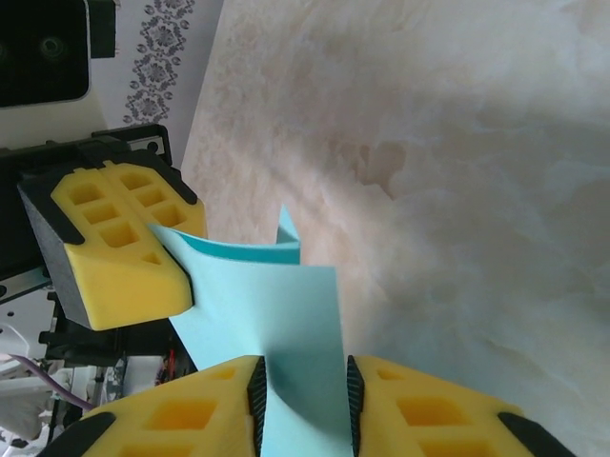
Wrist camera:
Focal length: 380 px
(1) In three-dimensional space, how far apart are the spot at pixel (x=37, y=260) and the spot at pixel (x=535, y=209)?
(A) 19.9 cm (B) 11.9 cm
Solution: (A)
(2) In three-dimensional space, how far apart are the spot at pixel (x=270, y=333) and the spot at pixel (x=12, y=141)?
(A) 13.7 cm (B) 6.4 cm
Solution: (A)
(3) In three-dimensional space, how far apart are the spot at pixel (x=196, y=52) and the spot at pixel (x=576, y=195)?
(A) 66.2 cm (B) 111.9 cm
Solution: (A)
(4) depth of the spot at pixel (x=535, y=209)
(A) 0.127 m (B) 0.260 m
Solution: (A)
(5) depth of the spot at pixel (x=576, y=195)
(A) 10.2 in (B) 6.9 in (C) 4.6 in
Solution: (C)
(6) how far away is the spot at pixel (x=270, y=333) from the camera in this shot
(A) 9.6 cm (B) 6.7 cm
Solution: (A)
